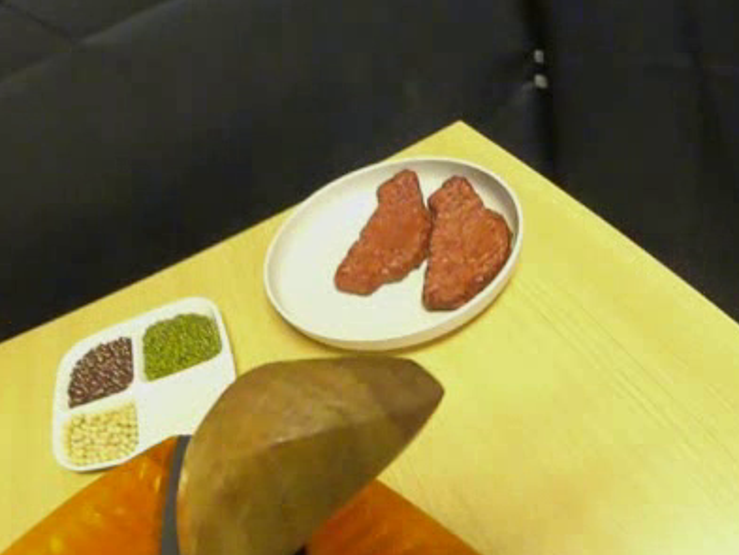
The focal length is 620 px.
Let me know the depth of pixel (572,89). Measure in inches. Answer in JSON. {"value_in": 31.3}
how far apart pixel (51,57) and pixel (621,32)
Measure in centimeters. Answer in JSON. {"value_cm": 68.8}
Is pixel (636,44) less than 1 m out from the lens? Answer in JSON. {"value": true}
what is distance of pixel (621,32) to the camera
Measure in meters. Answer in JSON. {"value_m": 0.682}
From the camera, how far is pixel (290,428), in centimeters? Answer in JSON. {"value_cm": 8.0}
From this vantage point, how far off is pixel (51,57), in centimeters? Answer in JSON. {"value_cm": 48.4}
